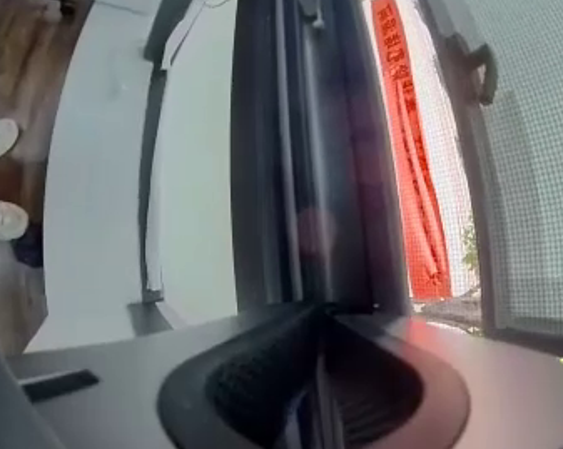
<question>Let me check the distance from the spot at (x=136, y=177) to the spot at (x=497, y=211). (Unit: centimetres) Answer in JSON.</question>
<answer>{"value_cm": 95.4}</answer>
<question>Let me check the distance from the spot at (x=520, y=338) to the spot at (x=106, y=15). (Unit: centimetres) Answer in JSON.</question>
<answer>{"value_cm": 142.0}</answer>
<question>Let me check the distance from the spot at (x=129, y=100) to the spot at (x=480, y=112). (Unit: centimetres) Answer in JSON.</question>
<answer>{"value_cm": 100.5}</answer>
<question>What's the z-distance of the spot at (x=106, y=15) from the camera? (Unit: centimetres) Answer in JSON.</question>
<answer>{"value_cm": 67.4}</answer>
